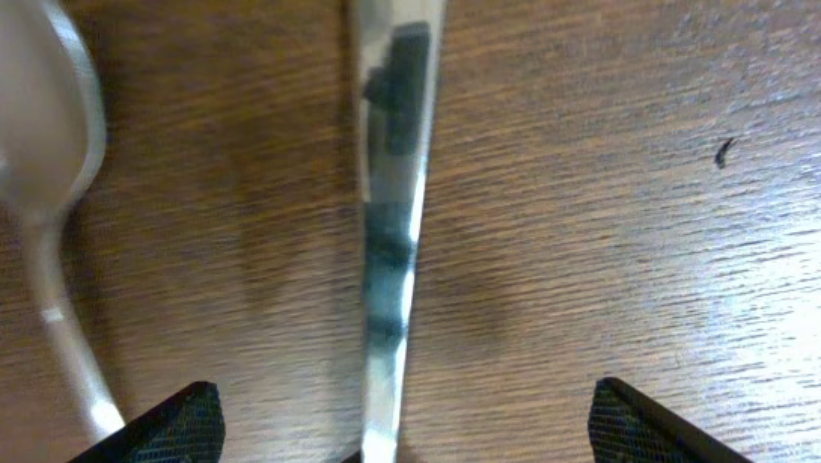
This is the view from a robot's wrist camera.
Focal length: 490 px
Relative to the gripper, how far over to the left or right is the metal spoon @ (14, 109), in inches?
Just about 3.0 inches left.
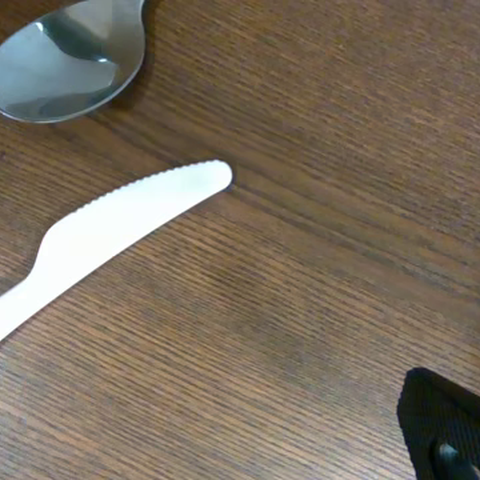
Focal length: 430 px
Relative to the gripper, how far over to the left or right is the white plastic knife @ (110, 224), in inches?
Just about 1.3 inches left.
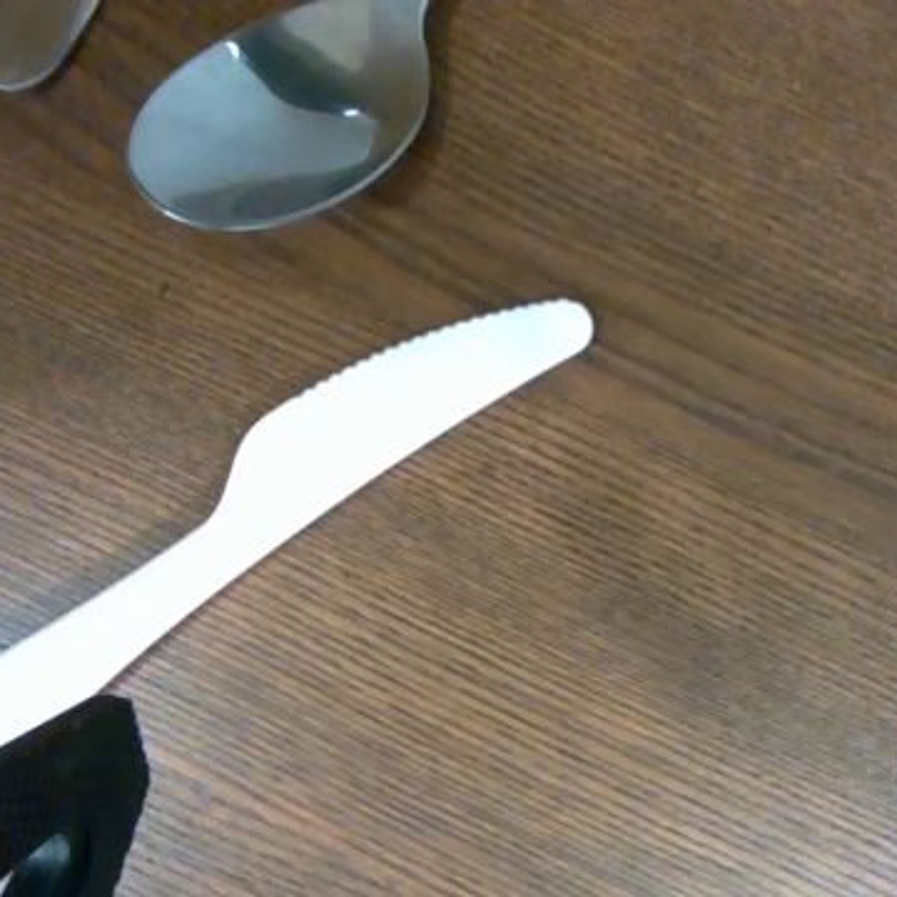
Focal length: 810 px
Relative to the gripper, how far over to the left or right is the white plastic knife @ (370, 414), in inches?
Just about 1.2 inches left.
